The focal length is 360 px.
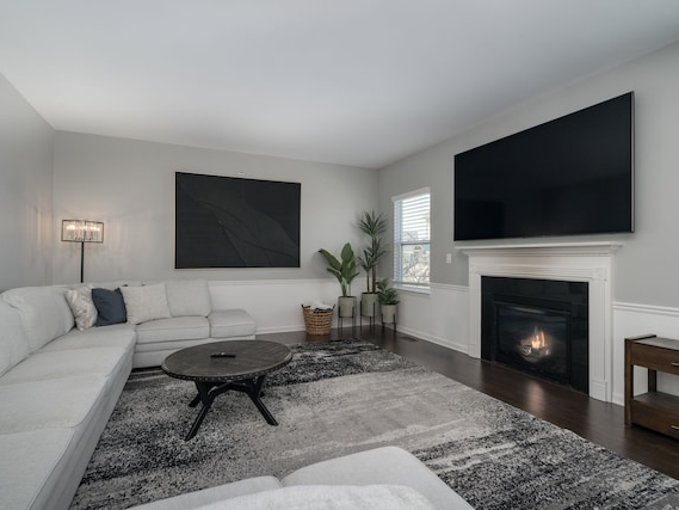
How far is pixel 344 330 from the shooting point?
18.3 ft

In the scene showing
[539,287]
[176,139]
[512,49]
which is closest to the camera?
[512,49]

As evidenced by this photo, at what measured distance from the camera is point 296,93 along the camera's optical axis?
3.35 metres

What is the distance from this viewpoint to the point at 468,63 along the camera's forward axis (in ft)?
9.22

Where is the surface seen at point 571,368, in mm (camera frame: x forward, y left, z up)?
(3124, -2019, -989)

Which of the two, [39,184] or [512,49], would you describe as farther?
[39,184]

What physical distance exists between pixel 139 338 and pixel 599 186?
14.1 feet

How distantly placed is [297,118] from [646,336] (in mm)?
3665

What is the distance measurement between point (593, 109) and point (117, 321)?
4774 millimetres

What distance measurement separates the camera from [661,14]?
2236mm

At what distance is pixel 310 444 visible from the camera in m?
2.18

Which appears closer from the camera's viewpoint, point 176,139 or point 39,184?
point 39,184

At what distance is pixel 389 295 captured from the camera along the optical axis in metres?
5.49

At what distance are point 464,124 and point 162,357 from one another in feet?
13.4

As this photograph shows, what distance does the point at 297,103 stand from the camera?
3.56 metres

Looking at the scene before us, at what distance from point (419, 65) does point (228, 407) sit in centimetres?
302

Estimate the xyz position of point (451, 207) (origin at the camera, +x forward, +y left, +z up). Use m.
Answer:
(4.54, -1.42, 0.60)

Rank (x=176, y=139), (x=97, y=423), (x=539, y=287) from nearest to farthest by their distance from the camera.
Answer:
(x=97, y=423) → (x=539, y=287) → (x=176, y=139)

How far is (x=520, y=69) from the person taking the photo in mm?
2901

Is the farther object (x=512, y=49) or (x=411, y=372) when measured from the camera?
(x=411, y=372)

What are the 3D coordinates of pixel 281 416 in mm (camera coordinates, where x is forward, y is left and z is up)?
(2553, 414, -1144)

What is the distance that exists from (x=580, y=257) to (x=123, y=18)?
3.86m

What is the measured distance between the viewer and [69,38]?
2.53 metres
